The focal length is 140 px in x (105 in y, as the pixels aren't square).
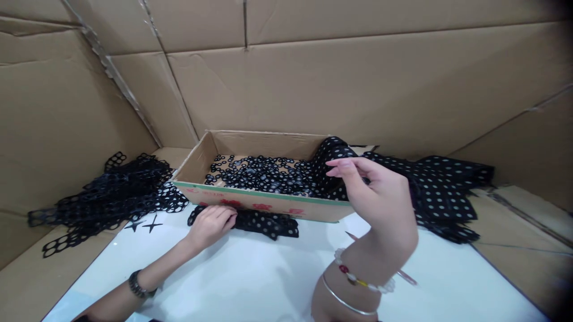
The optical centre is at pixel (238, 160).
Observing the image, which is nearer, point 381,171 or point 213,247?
point 381,171

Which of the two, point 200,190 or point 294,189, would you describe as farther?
point 294,189

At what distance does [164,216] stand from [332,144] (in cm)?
55.2

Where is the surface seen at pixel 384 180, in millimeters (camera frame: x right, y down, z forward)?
(157, 29, 152)

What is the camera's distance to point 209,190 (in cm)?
31.0

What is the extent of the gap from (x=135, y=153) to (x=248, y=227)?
56.3 centimetres

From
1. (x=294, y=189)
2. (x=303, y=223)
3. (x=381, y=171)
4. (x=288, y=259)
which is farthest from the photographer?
(x=294, y=189)

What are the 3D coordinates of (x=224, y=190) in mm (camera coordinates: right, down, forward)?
(-30, 84, 295)

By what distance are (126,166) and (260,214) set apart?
52.9cm

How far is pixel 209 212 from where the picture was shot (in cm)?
30.7

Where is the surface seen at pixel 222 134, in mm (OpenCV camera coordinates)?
(-57, -122, 506)

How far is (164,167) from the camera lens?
0.571 m

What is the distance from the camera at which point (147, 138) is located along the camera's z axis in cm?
61.4

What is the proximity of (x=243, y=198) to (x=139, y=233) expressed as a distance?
311mm

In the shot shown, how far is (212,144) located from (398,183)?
0.491 metres

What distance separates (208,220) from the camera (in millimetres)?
284

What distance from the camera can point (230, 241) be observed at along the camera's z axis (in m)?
0.341

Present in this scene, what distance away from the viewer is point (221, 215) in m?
0.293

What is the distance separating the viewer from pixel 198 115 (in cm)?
51.3

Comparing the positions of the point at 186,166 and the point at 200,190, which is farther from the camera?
the point at 186,166

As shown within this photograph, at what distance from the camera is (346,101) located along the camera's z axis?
415 millimetres

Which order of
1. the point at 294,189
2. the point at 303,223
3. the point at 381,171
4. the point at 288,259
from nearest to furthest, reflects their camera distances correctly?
the point at 381,171, the point at 288,259, the point at 303,223, the point at 294,189

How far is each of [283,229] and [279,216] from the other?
0.038 m
